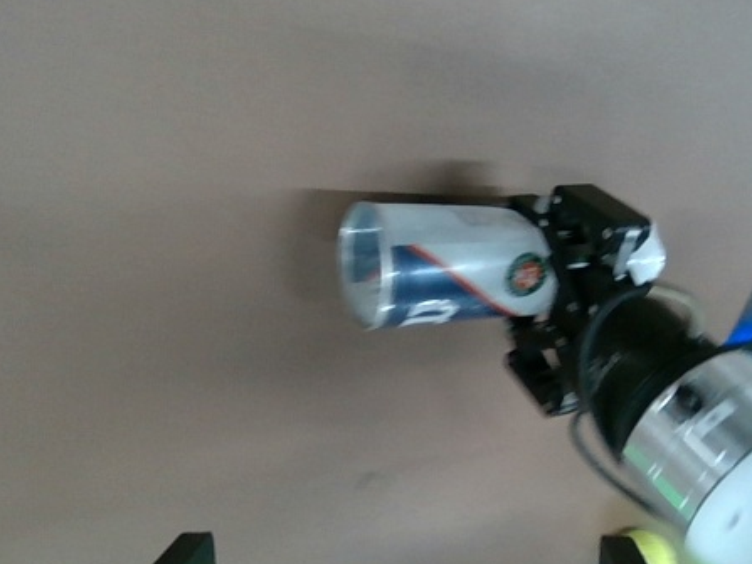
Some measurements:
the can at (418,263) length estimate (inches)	4.9
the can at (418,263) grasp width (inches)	2.6
